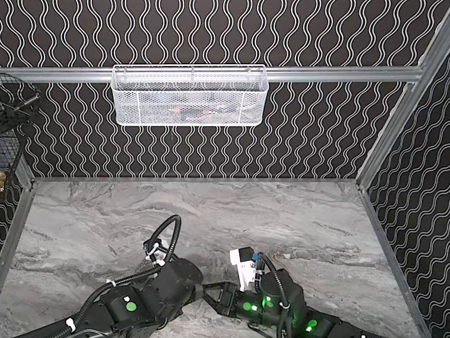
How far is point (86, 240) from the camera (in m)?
1.07
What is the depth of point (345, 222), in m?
1.12
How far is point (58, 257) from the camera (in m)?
1.03
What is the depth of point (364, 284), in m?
0.98
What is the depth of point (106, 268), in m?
1.01
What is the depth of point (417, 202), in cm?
97.0
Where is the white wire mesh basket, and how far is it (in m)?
(219, 99), 0.962 m
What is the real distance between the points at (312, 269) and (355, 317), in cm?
16.4
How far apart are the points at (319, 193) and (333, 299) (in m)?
0.39
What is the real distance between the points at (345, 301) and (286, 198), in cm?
38.0
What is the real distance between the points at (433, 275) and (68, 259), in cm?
99.6
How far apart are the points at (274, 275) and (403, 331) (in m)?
0.56
